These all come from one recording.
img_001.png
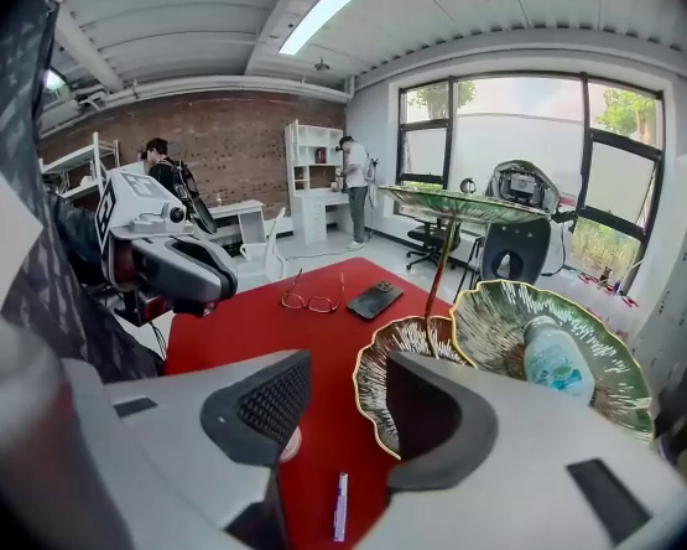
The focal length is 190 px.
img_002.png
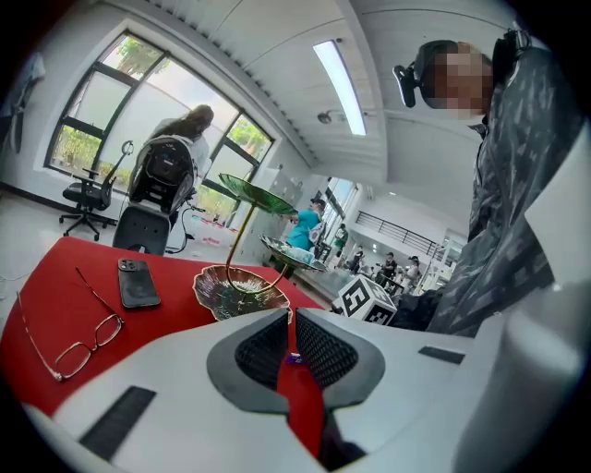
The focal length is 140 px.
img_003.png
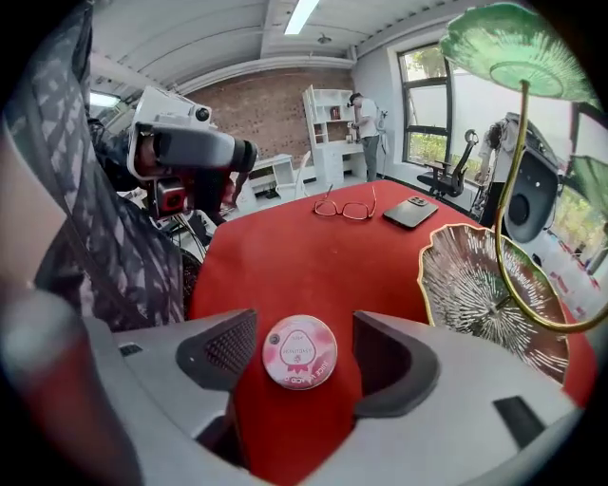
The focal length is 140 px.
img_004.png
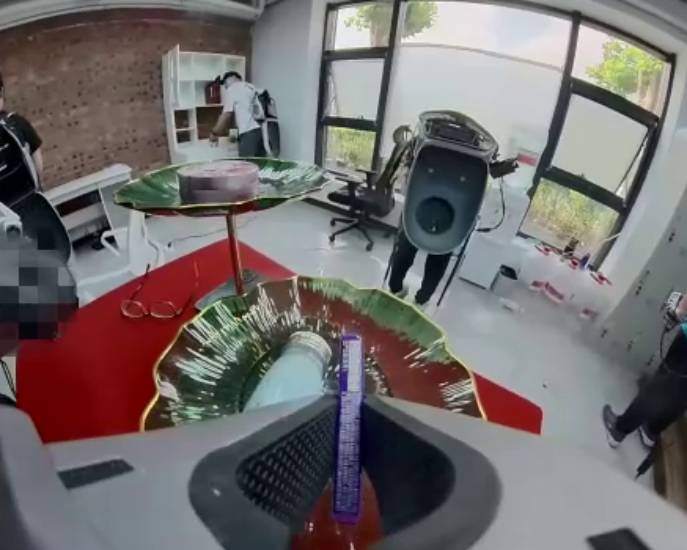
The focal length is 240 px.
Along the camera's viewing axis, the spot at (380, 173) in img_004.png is 2.58 m out.
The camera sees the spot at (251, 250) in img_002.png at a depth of 2.74 m.
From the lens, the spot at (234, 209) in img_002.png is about 2.86 m away.
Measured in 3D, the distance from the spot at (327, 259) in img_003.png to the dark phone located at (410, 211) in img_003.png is 0.23 m.
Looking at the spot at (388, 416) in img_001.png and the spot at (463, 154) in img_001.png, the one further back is the spot at (463, 154) in img_001.png.
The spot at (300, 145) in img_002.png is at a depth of 2.88 m.
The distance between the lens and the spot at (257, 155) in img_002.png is 2.71 m.
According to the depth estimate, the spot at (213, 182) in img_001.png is 2.42 m from the camera.
